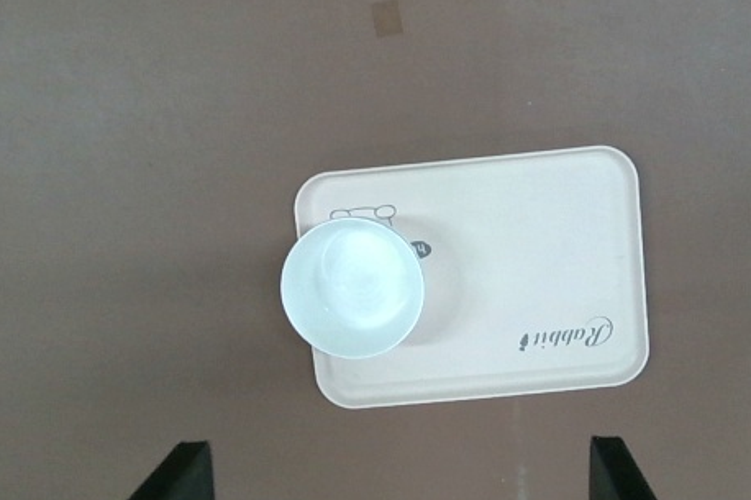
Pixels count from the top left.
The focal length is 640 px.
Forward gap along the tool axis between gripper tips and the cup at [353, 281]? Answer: 399 mm
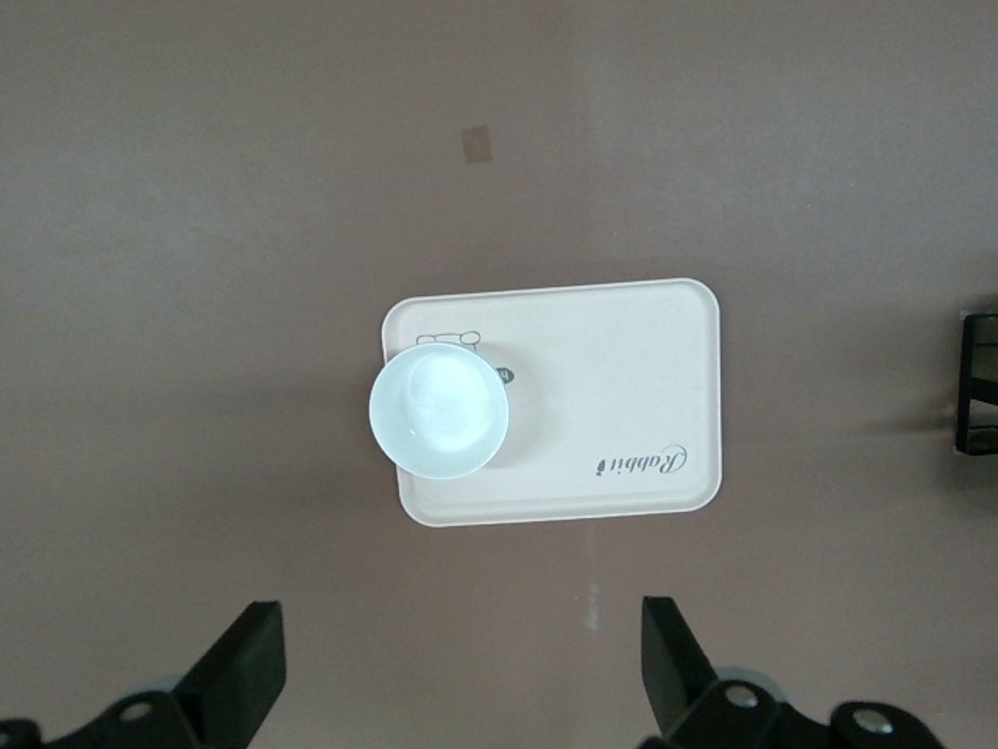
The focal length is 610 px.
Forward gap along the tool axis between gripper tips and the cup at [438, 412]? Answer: 392 mm
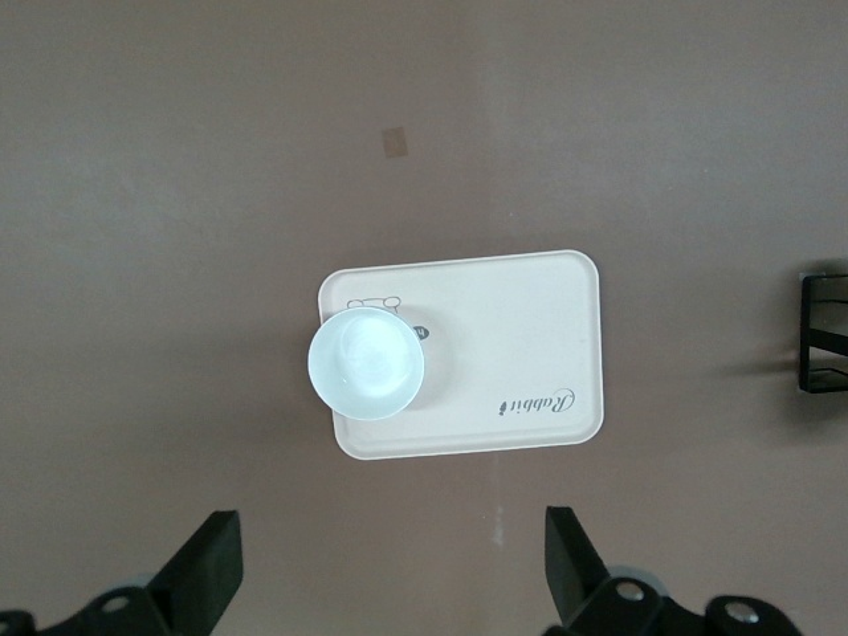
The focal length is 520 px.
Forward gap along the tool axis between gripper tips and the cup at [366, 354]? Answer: 400 mm
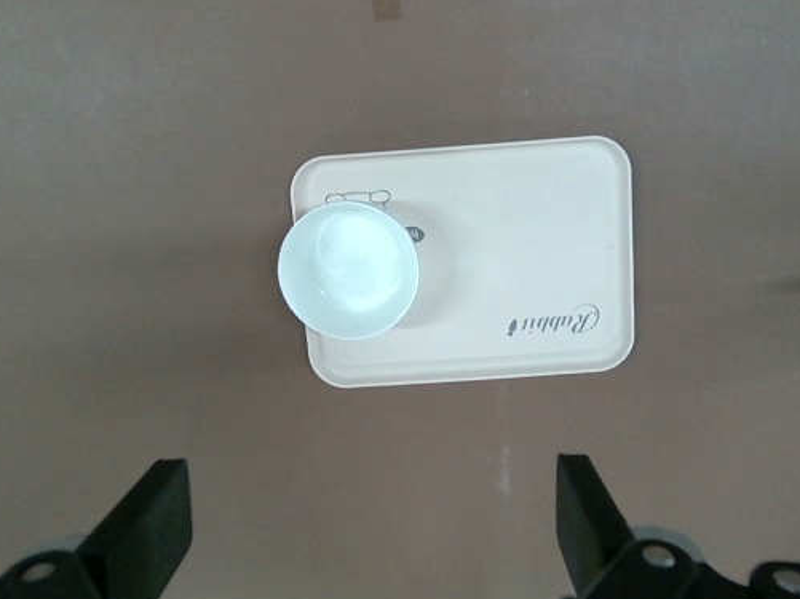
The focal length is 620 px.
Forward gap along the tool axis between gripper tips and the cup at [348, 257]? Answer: 398 mm
